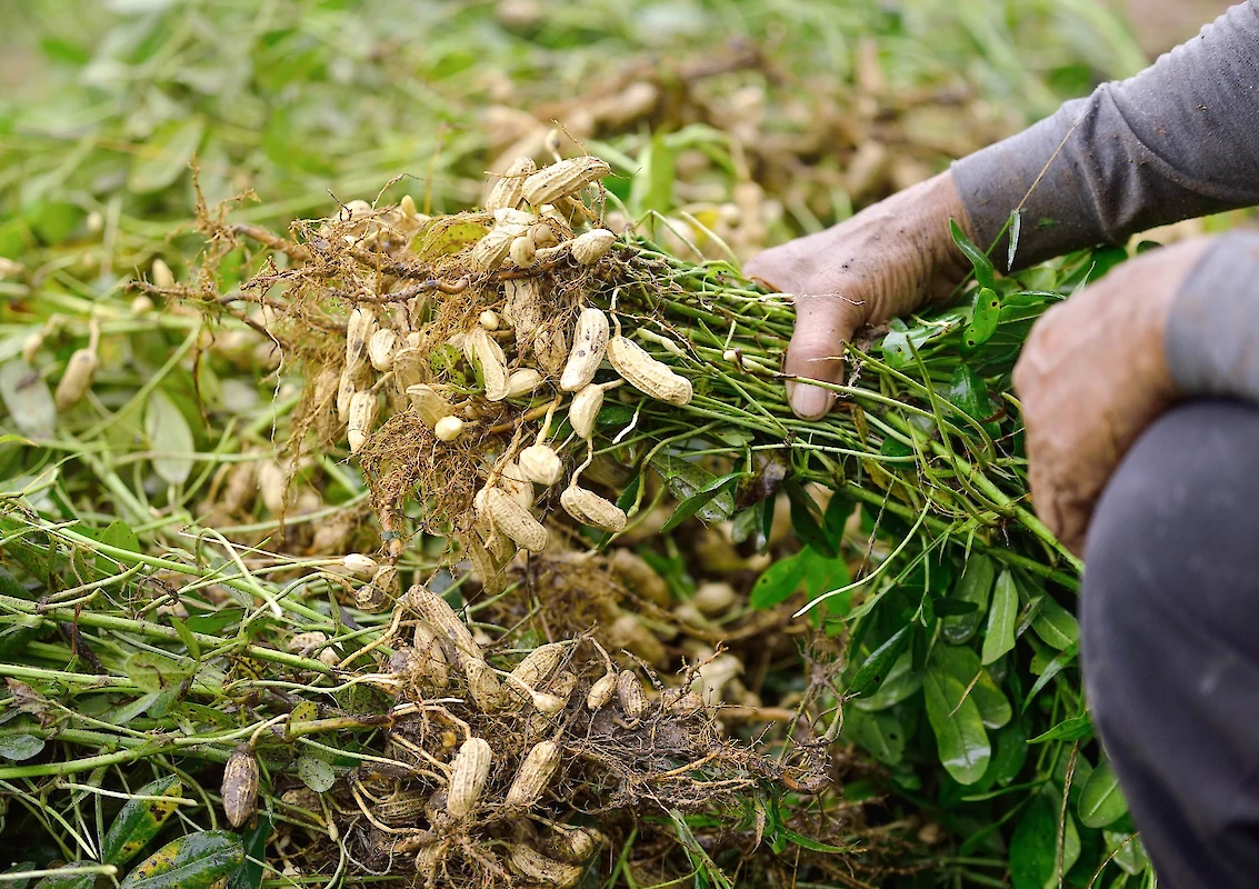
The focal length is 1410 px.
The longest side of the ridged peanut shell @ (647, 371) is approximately 0.04 meters.
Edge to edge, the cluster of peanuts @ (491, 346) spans 0.17 meters.
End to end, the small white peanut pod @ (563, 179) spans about 0.03 meters.
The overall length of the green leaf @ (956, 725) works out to 0.06 meters.
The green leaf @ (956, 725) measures 0.02 meters across.
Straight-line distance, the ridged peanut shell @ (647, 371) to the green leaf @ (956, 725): 0.21 meters.
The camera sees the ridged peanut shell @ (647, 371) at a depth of 0.55 meters.
